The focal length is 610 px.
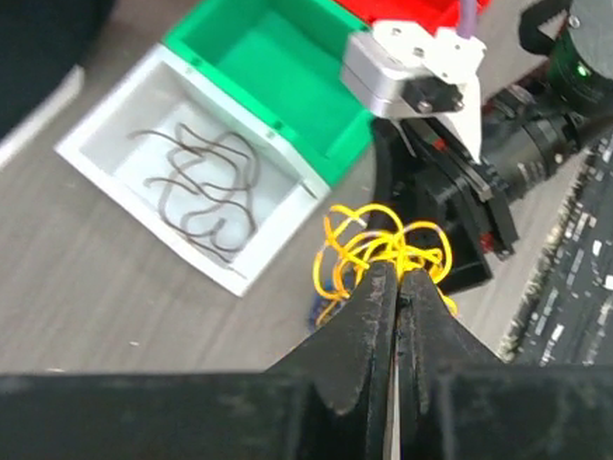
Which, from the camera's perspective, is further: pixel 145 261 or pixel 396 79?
pixel 145 261

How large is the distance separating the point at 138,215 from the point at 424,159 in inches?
10.38

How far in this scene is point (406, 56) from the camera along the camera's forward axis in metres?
0.26

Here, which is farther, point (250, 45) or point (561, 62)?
point (250, 45)

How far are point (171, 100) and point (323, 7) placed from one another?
0.526 feet

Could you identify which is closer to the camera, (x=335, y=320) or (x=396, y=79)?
(x=335, y=320)

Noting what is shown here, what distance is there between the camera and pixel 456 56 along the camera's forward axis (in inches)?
10.40

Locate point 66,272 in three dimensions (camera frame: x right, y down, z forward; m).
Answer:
(-0.206, 0.036, 0.570)

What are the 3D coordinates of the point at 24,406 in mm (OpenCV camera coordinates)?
(-15, 10, 37)

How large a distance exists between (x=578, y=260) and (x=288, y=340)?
0.27 meters

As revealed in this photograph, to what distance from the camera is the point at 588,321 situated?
51.2 centimetres

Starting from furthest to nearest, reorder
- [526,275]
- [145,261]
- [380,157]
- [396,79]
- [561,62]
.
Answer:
[145,261] > [526,275] > [380,157] > [561,62] > [396,79]

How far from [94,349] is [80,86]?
24.4 cm

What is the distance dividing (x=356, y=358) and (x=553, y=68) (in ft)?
0.82

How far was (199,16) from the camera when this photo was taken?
52.2 cm

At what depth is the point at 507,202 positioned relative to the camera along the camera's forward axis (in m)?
0.32

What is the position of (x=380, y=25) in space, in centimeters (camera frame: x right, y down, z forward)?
(3.4, -9.2, 26.8)

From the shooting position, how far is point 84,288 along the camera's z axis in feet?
1.86

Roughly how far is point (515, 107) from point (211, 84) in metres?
0.28

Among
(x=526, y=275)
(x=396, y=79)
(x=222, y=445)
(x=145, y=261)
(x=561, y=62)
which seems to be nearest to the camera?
(x=222, y=445)

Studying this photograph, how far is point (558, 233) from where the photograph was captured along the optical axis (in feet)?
1.75

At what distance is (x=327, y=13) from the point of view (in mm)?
518

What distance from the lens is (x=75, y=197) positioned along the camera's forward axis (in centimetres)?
58.3
